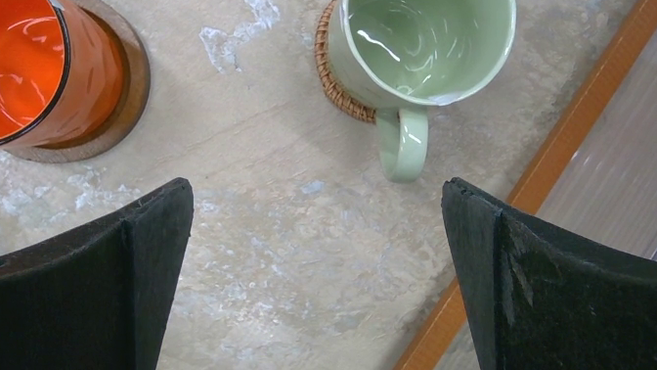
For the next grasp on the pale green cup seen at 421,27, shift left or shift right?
right
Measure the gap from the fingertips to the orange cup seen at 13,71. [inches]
9 inches
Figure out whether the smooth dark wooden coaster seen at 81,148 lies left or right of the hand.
left
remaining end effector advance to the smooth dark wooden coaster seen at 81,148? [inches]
3 inches
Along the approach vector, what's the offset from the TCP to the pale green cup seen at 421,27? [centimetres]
16 centimetres
